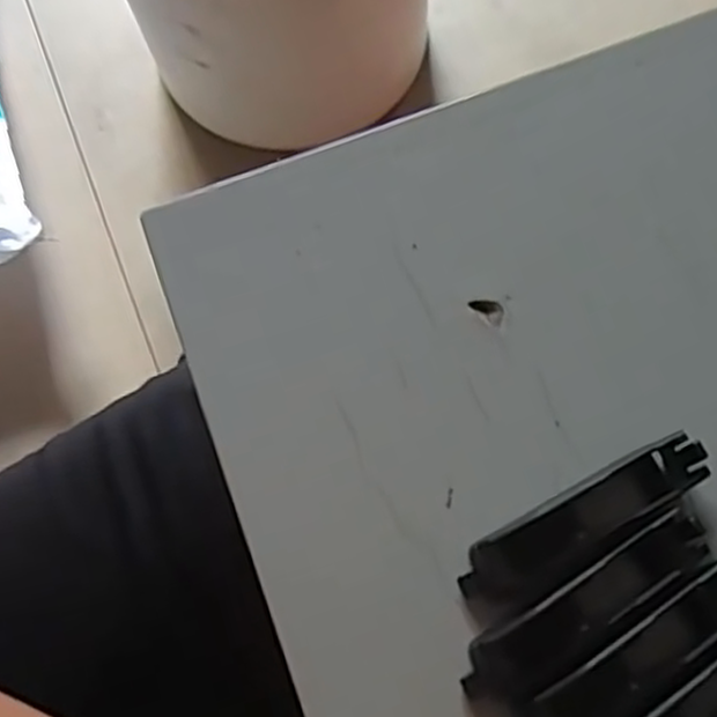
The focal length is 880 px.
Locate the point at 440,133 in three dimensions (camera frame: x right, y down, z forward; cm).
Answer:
(2.7, -7.5, 28.8)

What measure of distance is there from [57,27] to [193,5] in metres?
0.414

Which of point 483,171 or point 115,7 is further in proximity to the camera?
point 115,7

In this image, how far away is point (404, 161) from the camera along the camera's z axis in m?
0.284

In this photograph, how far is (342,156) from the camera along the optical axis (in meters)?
0.289

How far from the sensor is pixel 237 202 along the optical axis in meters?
0.286

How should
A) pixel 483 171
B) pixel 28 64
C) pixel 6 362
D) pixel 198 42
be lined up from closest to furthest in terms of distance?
pixel 483 171, pixel 198 42, pixel 6 362, pixel 28 64

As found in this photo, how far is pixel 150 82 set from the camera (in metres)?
1.005

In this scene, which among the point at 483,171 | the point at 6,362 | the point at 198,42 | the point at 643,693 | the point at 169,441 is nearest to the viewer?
the point at 643,693

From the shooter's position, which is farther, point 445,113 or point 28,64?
point 28,64

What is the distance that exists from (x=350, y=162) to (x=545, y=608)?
0.490ft

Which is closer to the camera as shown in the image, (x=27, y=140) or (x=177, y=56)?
(x=177, y=56)

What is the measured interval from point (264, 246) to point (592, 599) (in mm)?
143

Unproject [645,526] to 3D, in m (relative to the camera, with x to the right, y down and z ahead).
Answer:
(0.078, 0.045, 0.237)

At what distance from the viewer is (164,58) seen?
0.854 metres

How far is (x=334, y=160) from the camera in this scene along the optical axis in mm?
288

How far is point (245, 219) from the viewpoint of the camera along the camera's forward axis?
0.284m

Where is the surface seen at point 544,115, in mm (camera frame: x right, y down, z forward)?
(61, -80, 284)

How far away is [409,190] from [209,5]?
1.571ft

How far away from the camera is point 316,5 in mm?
687

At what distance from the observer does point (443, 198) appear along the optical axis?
0.916ft

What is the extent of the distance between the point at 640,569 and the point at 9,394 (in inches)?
29.10

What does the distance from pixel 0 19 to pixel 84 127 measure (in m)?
0.156
